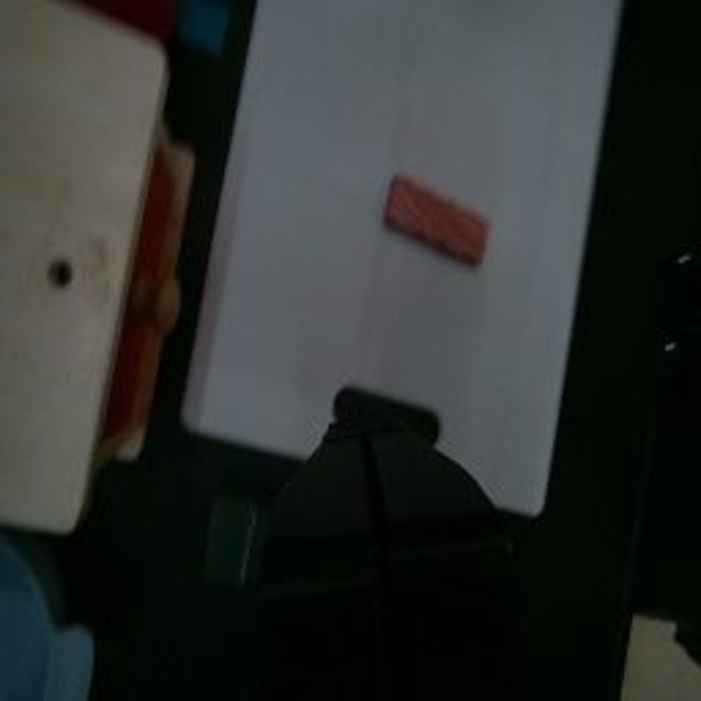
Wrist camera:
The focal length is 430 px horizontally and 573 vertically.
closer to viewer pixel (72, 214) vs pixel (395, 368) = pixel (72, 214)
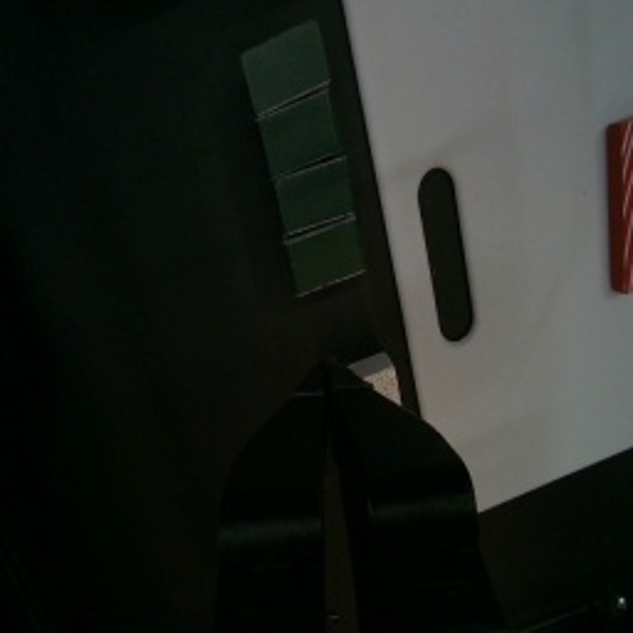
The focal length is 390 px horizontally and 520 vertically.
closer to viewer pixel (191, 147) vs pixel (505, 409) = pixel (191, 147)
